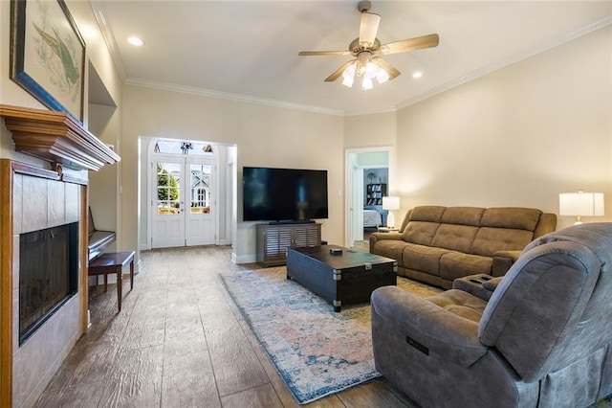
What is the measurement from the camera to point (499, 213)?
12.0 feet

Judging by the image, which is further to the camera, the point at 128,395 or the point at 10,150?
the point at 128,395

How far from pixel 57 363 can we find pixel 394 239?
4.04 meters

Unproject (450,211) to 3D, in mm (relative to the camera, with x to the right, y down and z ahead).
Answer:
(2197, 109, 4258)

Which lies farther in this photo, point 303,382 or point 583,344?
point 303,382

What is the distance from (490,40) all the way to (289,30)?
7.54 feet

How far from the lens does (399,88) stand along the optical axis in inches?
183

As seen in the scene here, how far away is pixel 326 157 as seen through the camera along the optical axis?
577cm

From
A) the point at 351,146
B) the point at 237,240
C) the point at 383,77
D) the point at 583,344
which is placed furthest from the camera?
the point at 351,146

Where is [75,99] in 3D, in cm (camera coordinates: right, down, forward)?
(-183, -83, 222)

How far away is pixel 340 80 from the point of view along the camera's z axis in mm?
4332

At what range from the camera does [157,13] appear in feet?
9.02

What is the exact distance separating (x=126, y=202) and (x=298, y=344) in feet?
11.6

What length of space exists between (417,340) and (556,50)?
3.85 meters

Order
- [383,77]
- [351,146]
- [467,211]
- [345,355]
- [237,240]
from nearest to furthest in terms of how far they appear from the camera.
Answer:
[345,355]
[383,77]
[467,211]
[237,240]
[351,146]

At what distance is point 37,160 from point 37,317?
3.12 feet

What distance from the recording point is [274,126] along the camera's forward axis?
5.30 meters

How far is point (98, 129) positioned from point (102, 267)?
205 centimetres

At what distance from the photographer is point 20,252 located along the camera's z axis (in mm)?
1518

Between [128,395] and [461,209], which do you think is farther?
[461,209]

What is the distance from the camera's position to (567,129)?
10.5 feet

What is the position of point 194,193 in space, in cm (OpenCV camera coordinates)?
(-275, -25, 692)

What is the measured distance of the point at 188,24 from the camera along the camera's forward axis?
9.53 ft
